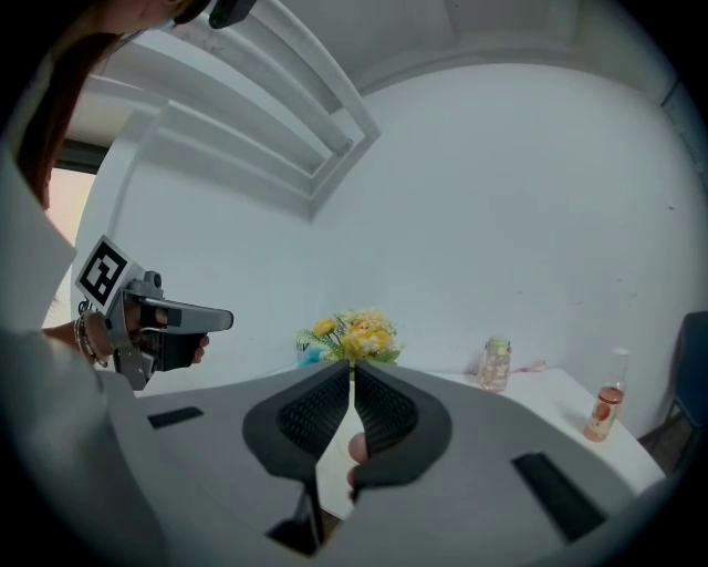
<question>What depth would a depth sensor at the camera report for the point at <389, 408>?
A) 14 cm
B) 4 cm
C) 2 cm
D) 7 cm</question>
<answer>D) 7 cm</answer>
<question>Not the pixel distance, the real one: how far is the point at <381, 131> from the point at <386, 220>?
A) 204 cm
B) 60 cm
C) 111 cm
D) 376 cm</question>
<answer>B) 60 cm</answer>
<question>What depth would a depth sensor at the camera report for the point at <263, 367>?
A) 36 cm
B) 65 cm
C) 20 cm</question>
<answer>B) 65 cm</answer>
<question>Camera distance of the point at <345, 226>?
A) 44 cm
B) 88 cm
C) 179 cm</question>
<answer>B) 88 cm</answer>
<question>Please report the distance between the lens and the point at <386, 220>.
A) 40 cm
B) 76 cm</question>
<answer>B) 76 cm</answer>
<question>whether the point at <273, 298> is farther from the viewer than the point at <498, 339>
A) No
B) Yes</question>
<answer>B) Yes</answer>
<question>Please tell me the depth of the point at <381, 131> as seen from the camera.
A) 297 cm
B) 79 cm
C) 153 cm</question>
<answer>B) 79 cm</answer>
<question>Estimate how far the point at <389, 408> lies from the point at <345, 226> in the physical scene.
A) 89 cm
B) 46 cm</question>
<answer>A) 89 cm</answer>
